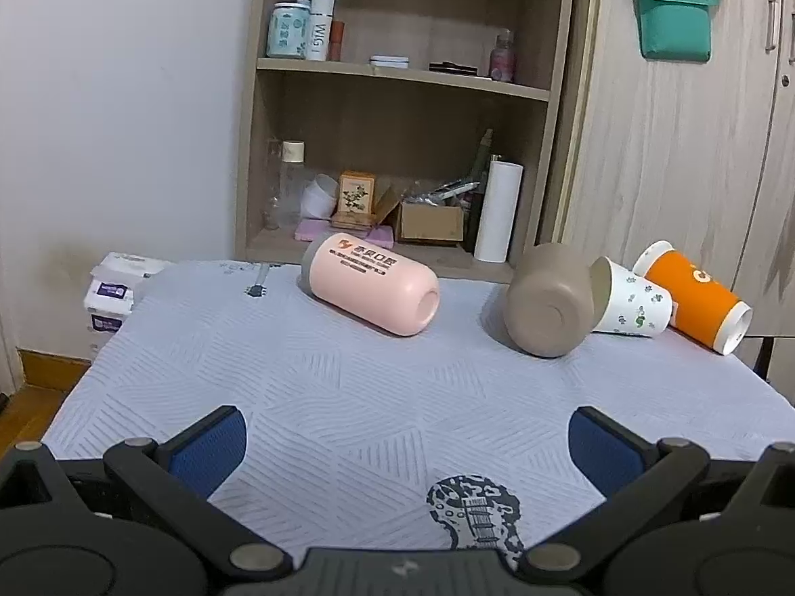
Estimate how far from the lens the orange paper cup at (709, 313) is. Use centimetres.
About 45.4 centimetres.
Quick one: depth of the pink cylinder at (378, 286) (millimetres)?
I'd estimate 396 millimetres.
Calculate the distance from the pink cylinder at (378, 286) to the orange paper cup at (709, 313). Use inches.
That's roughly 13.5 inches.
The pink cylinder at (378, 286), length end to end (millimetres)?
123 millimetres end to end.
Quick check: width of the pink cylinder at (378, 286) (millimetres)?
Just about 58 millimetres.
